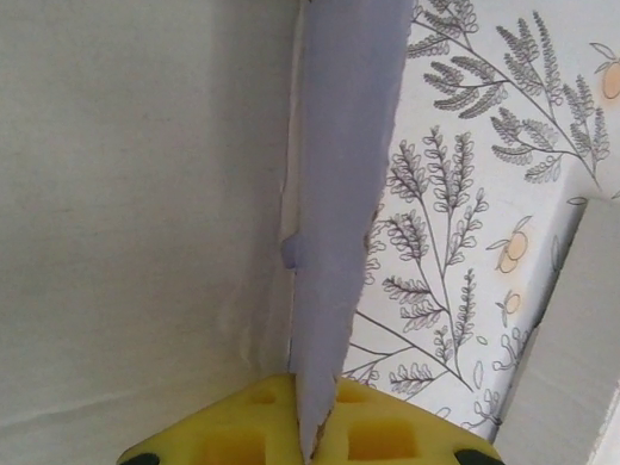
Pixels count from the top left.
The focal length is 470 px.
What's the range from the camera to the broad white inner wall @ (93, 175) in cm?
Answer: 7.8 centimetres
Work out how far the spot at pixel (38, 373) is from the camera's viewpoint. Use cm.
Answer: 8.2 centimetres
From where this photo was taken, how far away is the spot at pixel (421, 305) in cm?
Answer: 12.9 centimetres
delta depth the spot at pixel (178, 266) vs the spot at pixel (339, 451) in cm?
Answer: 2.6 centimetres
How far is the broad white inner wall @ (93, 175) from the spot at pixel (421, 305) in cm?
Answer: 9.0 centimetres
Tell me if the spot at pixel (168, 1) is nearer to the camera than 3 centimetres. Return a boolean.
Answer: False
